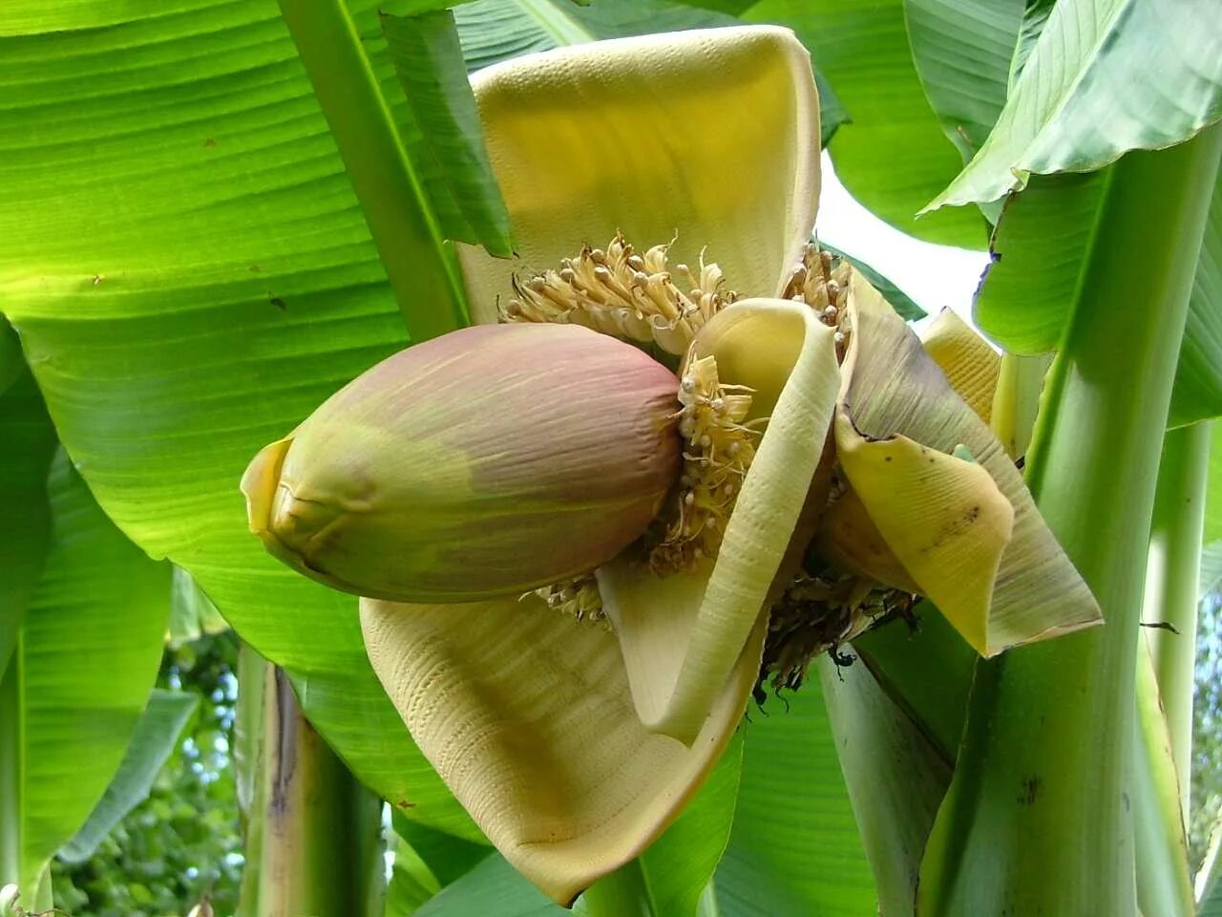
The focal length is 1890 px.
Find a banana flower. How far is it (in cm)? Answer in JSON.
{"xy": [726, 474], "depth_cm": 83.1}
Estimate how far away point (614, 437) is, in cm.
79.6
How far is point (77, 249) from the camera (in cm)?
109.5
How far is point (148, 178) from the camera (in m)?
1.07
